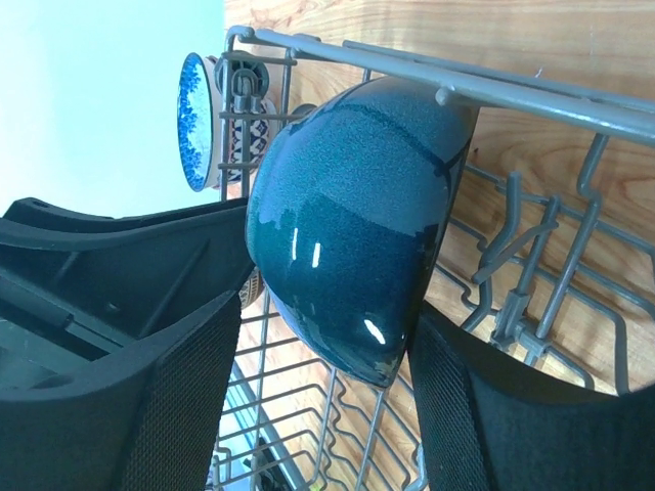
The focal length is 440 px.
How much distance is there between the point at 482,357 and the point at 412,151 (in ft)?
0.196

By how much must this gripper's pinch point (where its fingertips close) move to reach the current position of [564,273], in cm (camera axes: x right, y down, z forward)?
(9.6, -0.7, 2.2)

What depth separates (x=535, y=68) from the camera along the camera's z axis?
177 mm

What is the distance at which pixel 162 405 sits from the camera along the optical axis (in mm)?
83

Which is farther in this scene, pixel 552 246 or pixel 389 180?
pixel 552 246

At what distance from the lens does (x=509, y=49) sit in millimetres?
187

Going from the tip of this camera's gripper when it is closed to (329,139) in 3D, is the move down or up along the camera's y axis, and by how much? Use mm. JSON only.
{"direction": "up", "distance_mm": 50}

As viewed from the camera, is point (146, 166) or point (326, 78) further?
point (146, 166)

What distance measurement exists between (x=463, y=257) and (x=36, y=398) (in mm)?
200

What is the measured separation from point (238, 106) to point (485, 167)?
136 mm

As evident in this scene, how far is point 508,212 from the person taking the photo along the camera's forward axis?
0.192 meters

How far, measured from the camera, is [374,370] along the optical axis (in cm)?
13.1

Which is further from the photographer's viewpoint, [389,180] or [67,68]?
[67,68]

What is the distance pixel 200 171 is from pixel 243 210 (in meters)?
0.255

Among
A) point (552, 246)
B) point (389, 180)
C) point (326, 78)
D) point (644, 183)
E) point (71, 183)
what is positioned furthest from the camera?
point (71, 183)

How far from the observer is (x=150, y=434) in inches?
3.09

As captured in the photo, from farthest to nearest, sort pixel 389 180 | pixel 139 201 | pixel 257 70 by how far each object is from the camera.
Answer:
pixel 139 201 → pixel 257 70 → pixel 389 180

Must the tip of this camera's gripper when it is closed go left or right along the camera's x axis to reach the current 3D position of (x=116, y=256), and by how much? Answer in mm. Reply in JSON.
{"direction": "left", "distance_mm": 84}

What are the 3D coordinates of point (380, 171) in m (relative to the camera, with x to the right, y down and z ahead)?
(0.015, -0.021, 0.122)

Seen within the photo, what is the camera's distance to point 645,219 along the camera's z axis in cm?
14.7

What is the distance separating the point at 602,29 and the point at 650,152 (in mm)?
48

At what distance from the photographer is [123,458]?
0.069 metres

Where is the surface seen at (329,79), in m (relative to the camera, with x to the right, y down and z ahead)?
(0.001, -0.122, 0.321)

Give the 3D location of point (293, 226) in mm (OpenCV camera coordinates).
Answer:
(-10, -5, 127)

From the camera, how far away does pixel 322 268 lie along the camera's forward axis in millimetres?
124

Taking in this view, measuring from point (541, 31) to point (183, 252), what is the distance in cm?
17.3

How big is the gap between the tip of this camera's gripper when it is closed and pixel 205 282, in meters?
0.068
